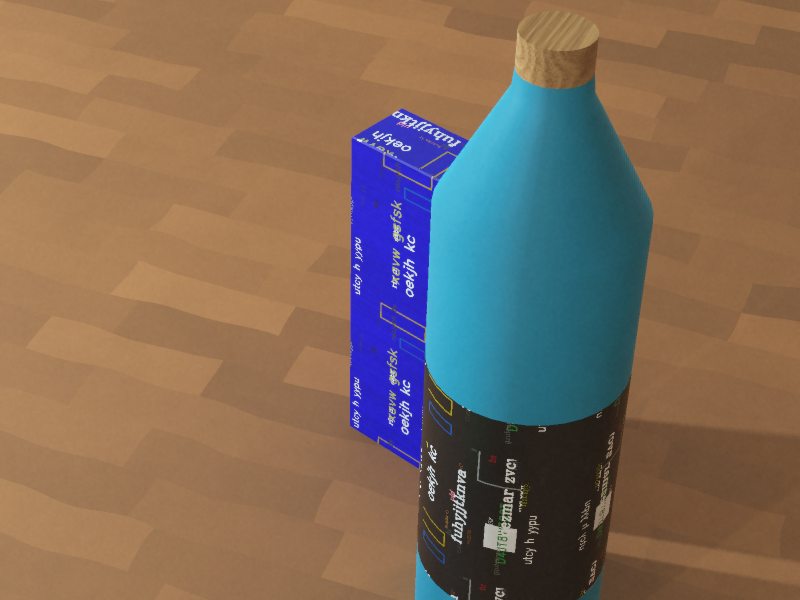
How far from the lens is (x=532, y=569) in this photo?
723 mm

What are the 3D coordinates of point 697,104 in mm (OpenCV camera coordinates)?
(210, -138, 1168)

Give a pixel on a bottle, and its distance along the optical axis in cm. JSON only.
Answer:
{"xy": [530, 334], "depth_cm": 64.1}

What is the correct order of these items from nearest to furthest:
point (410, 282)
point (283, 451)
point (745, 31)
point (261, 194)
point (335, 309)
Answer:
point (410, 282) < point (283, 451) < point (335, 309) < point (261, 194) < point (745, 31)

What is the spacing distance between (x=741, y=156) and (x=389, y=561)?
441 mm

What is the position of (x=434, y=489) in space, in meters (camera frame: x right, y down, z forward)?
(0.015, 0.083, 0.724)

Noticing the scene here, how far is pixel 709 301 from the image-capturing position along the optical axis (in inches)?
38.98

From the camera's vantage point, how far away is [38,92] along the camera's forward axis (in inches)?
45.69

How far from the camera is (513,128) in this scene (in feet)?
2.030

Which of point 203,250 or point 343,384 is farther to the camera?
point 203,250

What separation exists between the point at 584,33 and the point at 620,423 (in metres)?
0.179

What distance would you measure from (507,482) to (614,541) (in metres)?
0.162

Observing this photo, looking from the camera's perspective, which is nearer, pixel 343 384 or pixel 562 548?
pixel 562 548

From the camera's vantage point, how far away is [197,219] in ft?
3.427

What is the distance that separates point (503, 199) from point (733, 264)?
0.431m

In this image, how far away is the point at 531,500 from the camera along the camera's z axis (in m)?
0.697

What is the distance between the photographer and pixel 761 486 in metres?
0.867

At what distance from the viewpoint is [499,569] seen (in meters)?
0.724
